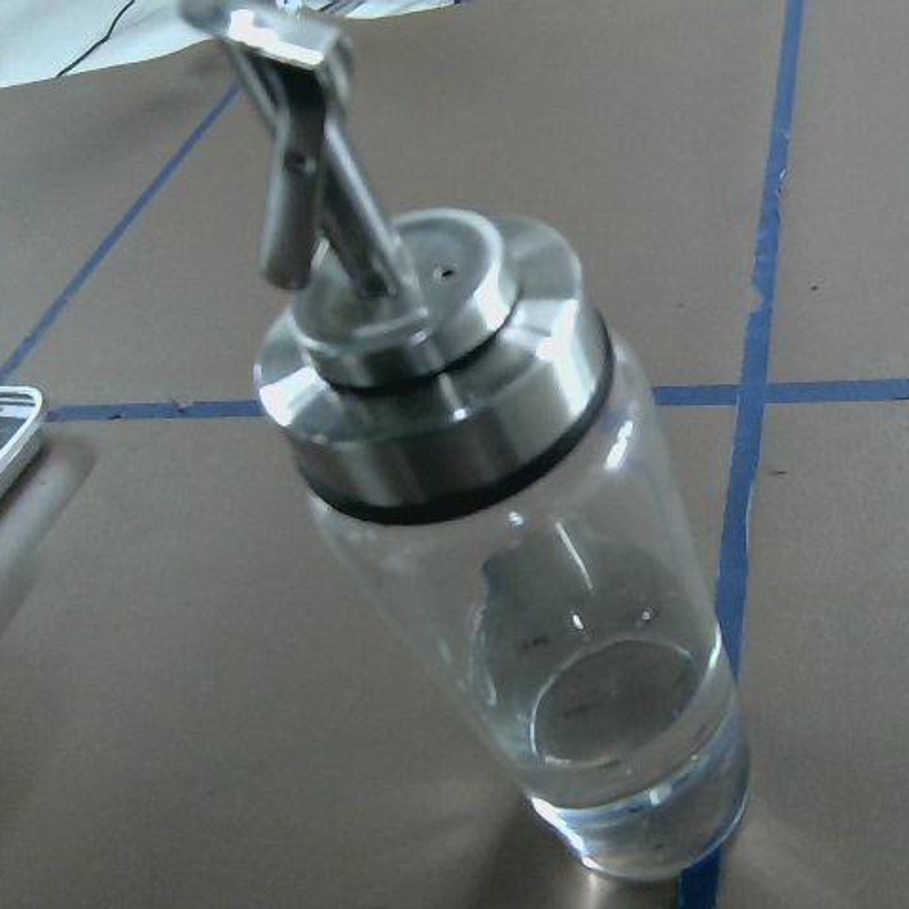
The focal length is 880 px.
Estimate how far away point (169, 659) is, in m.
0.309
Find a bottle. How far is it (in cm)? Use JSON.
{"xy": [461, 408], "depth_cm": 11.5}
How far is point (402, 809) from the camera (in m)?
0.253
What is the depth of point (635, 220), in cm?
41.6
